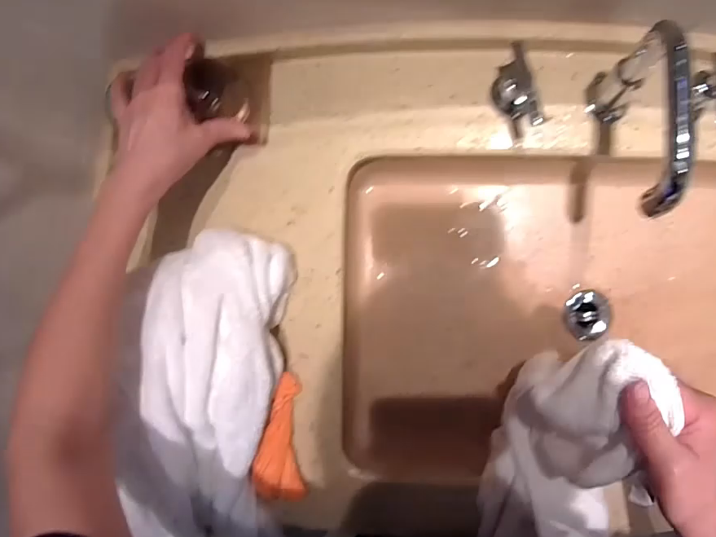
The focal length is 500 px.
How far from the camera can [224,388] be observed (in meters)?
0.430

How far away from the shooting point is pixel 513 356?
0.602m

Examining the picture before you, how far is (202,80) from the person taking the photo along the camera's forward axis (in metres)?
0.495

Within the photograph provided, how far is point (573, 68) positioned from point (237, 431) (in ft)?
1.619

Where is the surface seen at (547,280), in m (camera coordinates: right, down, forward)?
(0.233, 0.018, 0.588)

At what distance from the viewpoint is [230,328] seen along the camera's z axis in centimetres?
43.9

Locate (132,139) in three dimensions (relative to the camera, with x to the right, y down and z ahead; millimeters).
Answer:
(-201, -110, 401)

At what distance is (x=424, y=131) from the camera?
502 mm

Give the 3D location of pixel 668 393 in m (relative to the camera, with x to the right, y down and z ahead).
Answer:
(0.199, 0.086, 0.273)

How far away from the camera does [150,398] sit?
421mm

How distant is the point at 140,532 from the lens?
1.546ft

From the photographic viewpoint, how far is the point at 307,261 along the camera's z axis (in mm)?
532

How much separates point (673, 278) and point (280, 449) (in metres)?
0.522

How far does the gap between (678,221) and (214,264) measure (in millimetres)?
556

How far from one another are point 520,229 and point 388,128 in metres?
0.212

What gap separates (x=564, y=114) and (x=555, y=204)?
0.437 feet

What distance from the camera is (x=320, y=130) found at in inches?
20.84
